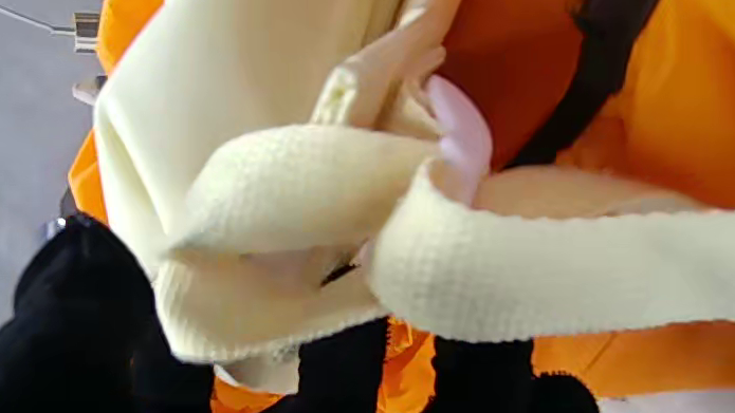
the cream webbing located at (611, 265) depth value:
71 mm.
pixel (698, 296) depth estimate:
72 mm.
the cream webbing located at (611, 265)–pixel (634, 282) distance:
3 mm.
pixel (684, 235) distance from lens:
72 mm.
